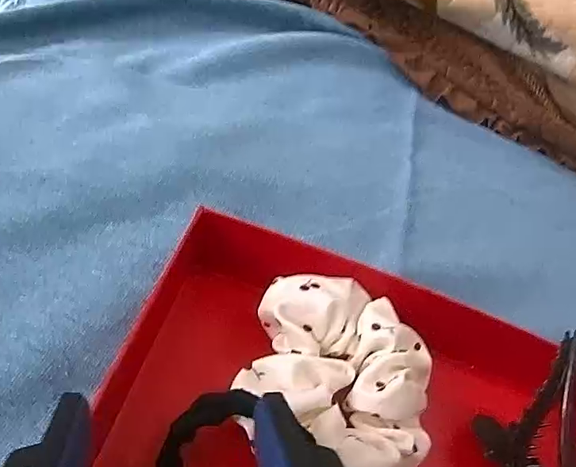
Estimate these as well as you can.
Quick one: depth of pixel column 265, row 105? Answer: 0.380 m
Quick one: depth of the white dotted scrunchie at column 345, row 384? Answer: 0.170 m
Quick one: depth of pixel column 325, row 394? Answer: 0.159 m
